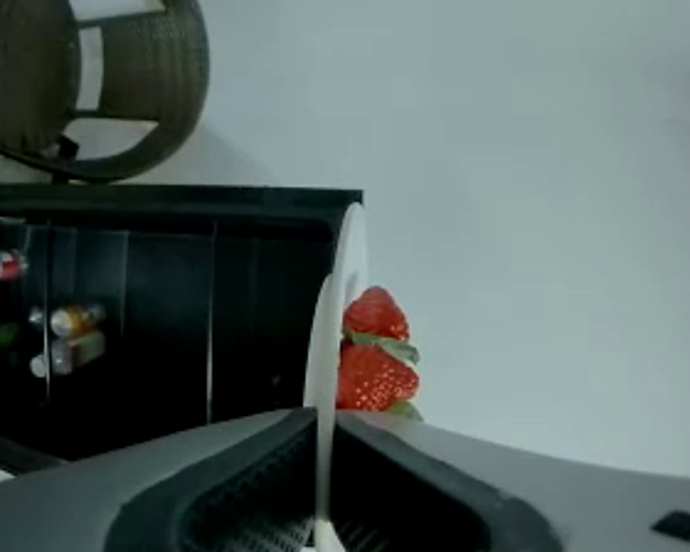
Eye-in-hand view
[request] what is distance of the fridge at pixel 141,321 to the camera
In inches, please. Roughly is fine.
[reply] ~28 in
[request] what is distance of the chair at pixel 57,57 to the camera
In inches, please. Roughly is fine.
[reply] ~24 in
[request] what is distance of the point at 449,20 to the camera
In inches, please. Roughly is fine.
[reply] ~33 in
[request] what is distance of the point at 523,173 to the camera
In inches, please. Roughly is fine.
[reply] ~39 in
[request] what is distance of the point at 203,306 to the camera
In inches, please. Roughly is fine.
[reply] ~28 in
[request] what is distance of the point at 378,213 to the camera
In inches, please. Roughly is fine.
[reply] ~39 in
